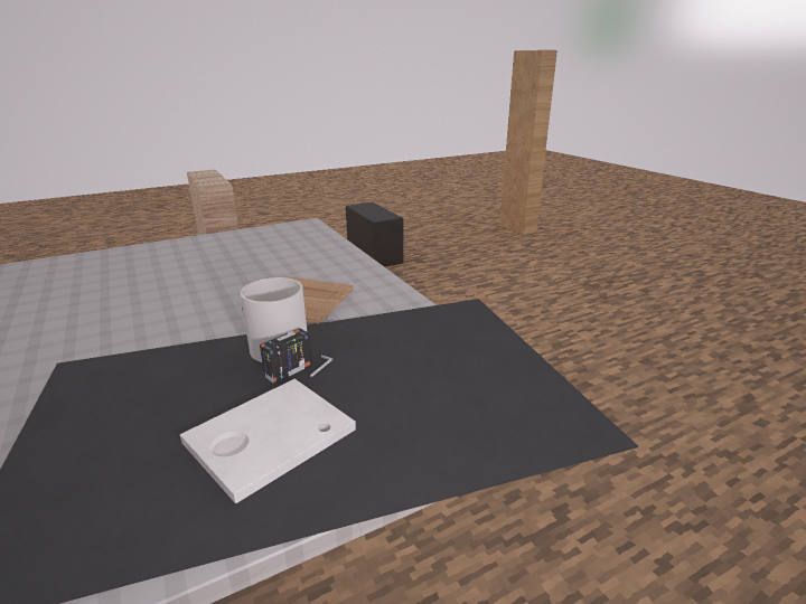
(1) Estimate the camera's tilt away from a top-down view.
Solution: approx. 64°
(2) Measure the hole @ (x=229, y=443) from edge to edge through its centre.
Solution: approx. 4.2 cm
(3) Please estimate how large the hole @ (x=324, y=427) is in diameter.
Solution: approx. 1.5 cm
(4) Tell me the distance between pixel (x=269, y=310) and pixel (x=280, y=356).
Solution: approx. 6.7 cm
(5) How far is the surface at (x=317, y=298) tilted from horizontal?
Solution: approx. 5°
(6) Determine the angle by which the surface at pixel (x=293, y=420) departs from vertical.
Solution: approx. 90°
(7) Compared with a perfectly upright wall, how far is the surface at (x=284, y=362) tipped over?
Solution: approx. 0°
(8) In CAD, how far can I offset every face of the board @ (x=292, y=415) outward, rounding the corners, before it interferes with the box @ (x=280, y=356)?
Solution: approx. 2.6 cm
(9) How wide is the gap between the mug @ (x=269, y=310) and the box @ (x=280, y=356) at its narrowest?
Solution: approx. 0.8 cm
